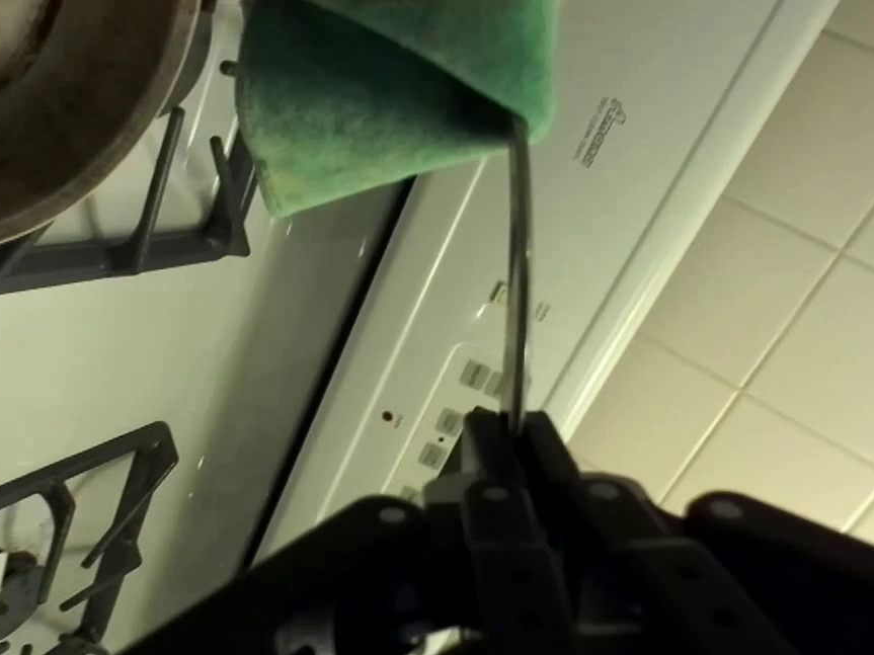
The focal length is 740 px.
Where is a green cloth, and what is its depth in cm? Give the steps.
Location: (385, 84)
Endpoints: (237, 107), (551, 107)
Size in the image = 551 - 237 = 314 px
True size: about 6.3 cm
Distance from the camera = focal length * true size / size in the image = 740 * 6.3 / 314 = 14.8 cm
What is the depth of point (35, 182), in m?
0.261
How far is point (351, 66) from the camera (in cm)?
14.8
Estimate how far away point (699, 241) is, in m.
0.521
